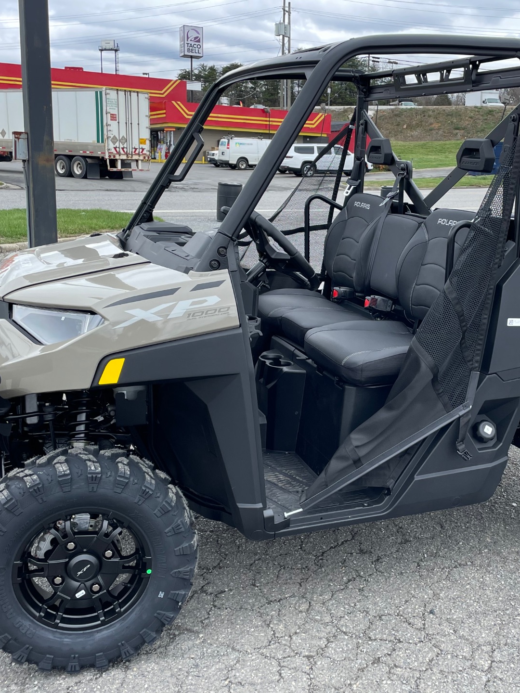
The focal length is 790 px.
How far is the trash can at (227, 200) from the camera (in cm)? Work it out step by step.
Edges: (224, 182), (222, 221)
Real size ≈ 16.1 cm
Size in pixels = √((224 − 222)² + (221 − 182)²) = 39 px
Distance = focal length × real size ÷ size in pixels = 790 × 16.1 ÷ 39 = 326.1 cm
